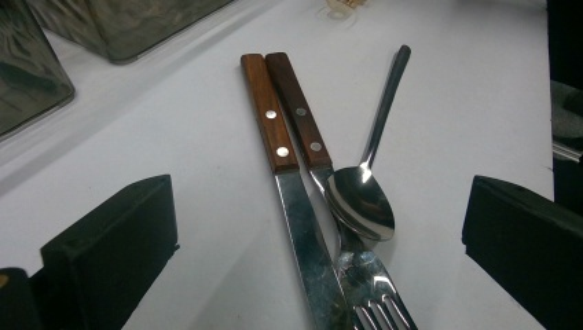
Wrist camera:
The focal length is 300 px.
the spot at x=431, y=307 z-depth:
0.123 meters
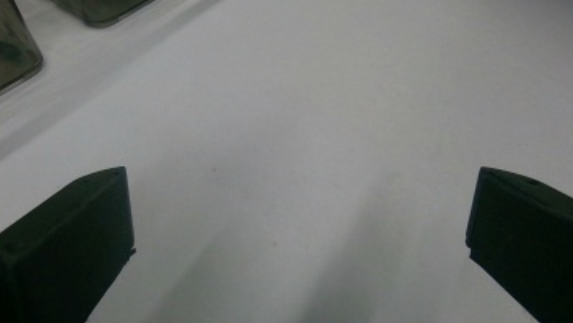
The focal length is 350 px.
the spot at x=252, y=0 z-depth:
0.212 meters
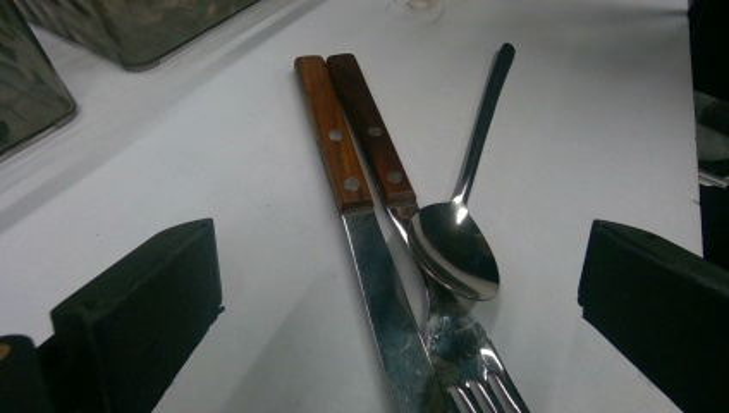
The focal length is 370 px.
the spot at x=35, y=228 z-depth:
0.132 meters
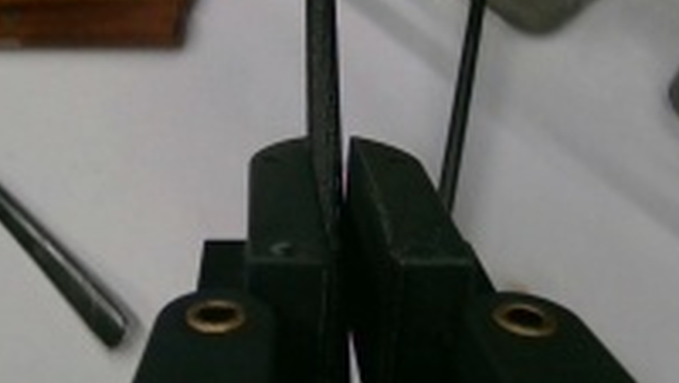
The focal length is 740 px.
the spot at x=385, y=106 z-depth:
0.226 meters
